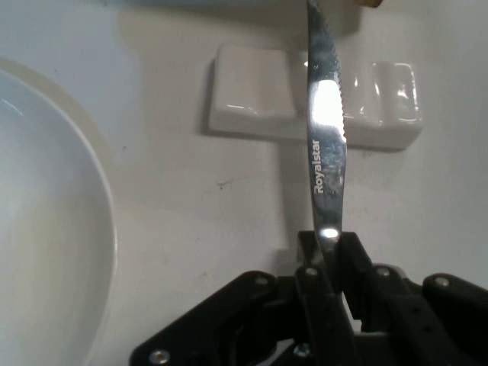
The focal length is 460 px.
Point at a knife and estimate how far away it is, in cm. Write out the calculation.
Location: (325, 139)
Edges: (308, 143), (345, 143)
Span in pixels = 345 - 308 = 37 px
True span ≈ 1.5 cm
Distance from the camera = focal length × true span / span in pixels = 460 × 1.5 / 37 = 18.6 cm
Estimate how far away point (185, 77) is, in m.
0.242
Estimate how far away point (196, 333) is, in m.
0.110
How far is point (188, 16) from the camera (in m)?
0.252
